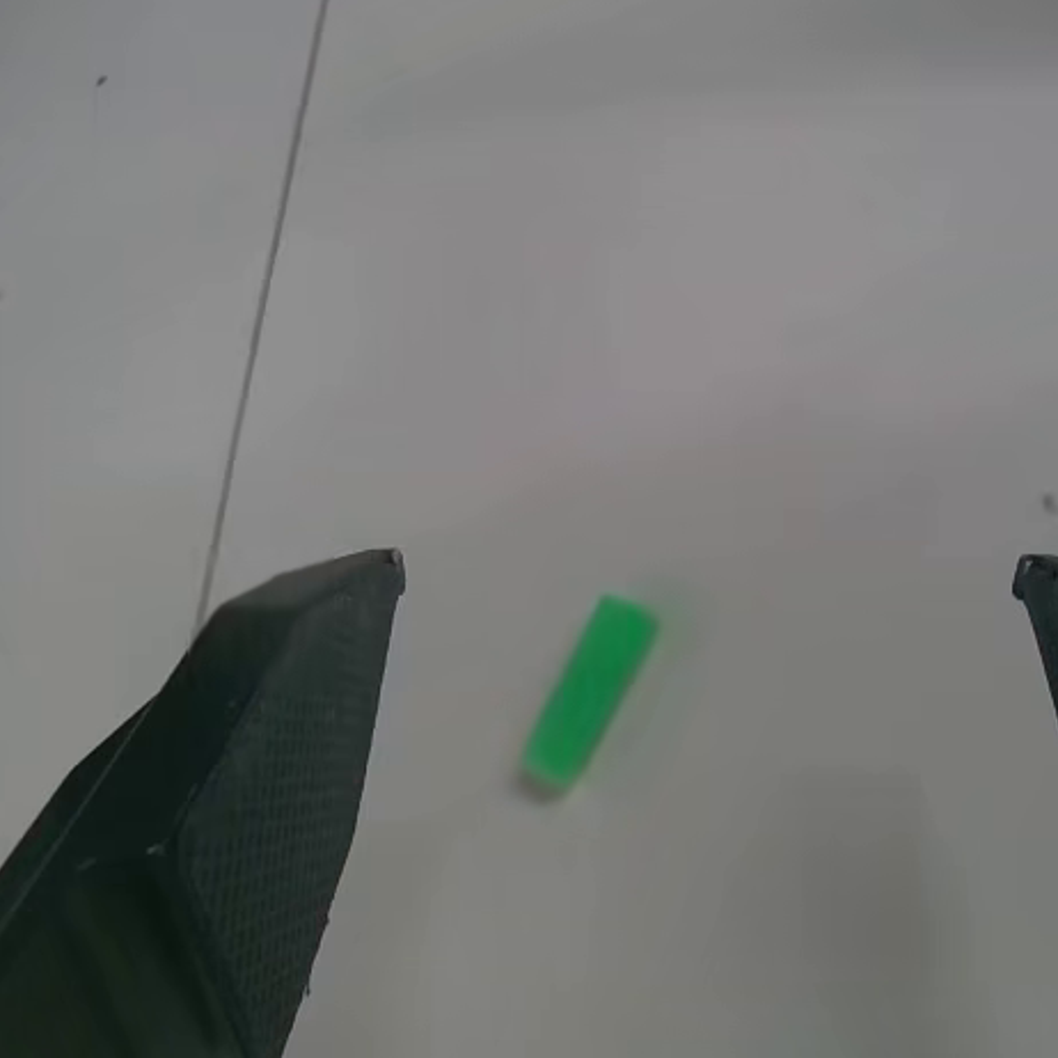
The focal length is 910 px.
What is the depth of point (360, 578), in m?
0.091
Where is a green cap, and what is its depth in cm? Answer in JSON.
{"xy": [589, 688], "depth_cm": 15.0}
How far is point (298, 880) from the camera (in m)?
0.073
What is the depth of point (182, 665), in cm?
7.1
